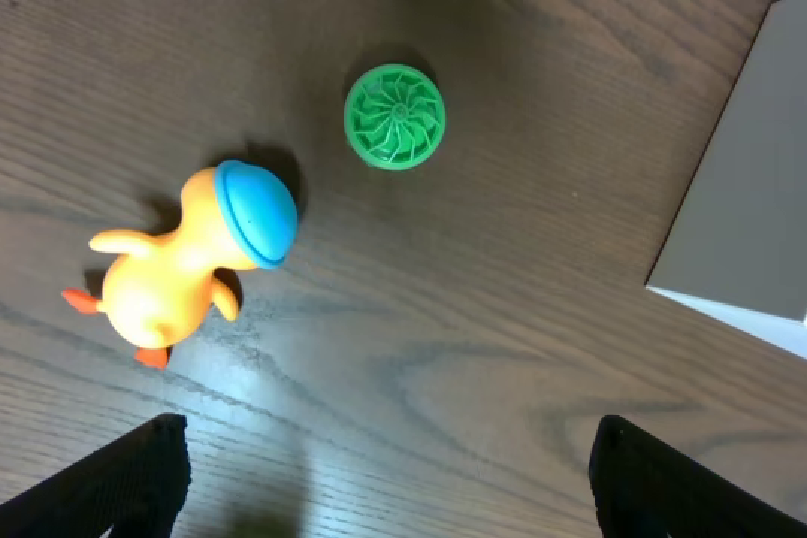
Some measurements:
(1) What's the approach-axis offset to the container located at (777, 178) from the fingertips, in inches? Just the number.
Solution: 6
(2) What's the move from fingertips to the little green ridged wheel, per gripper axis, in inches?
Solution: 0 right, then 1 up, then 7 forward
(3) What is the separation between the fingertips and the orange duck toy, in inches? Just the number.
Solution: 6
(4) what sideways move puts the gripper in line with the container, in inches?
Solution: 7 right
